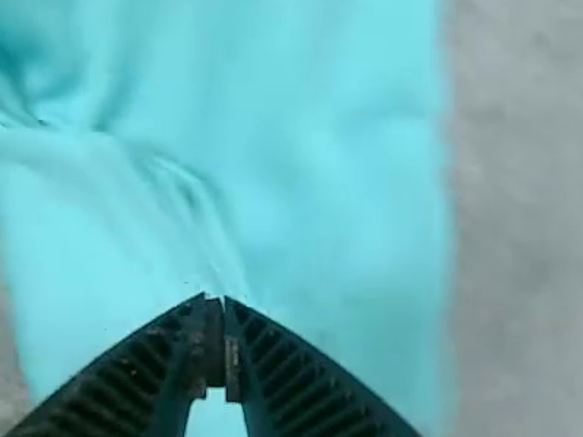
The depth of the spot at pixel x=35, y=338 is 20.8 cm.
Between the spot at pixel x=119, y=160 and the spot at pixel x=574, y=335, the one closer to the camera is the spot at pixel x=119, y=160.
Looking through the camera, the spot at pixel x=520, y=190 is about 22.6 cm away.
